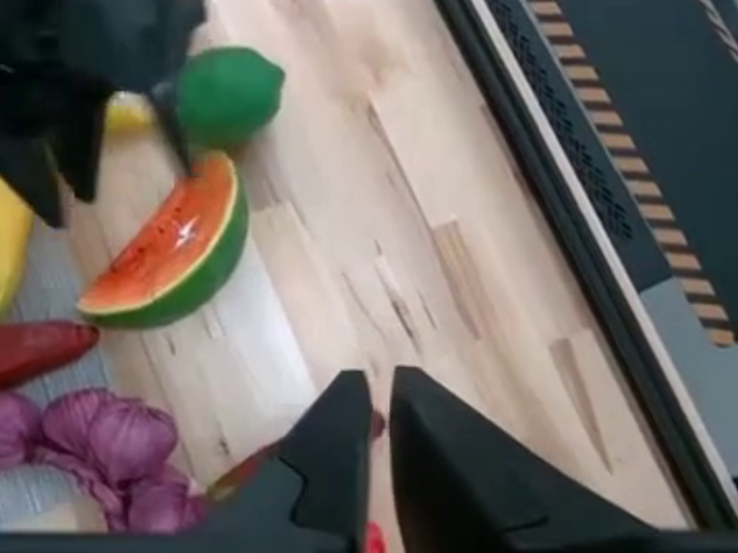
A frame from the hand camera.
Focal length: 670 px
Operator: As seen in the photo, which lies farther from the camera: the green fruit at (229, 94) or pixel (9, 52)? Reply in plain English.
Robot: Between the green fruit at (229, 94) and pixel (9, 52), the greater distance from the camera belongs to the green fruit at (229, 94).
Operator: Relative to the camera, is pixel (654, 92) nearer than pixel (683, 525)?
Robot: nope
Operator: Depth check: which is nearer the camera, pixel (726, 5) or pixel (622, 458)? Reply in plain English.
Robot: Between pixel (622, 458) and pixel (726, 5), the nearer to the camera turns out to be pixel (622, 458).
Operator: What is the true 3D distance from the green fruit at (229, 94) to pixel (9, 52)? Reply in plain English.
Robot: A string stretched from the green fruit at (229, 94) to pixel (9, 52) would measure 18.9 centimetres.
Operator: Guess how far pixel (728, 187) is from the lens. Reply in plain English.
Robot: The camera sees pixel (728, 187) at a depth of 167.2 centimetres.
